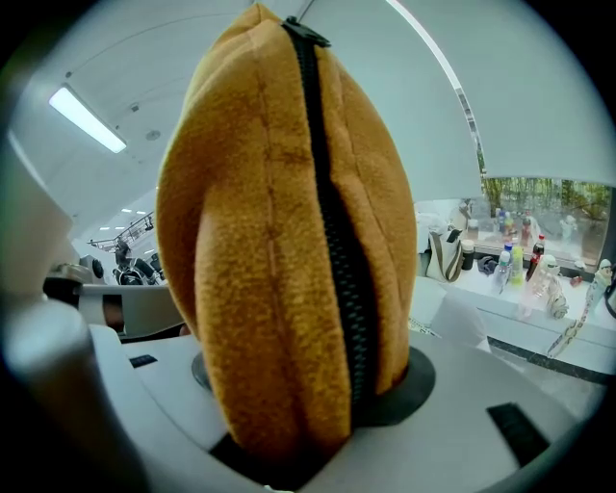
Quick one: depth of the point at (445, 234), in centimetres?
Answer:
54.4cm
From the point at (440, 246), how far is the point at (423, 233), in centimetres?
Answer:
10.5cm
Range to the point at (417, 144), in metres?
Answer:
0.573m
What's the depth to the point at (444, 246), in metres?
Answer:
0.537m
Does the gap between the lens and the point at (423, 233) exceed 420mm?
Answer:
Yes
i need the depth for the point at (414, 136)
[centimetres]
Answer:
55.8cm
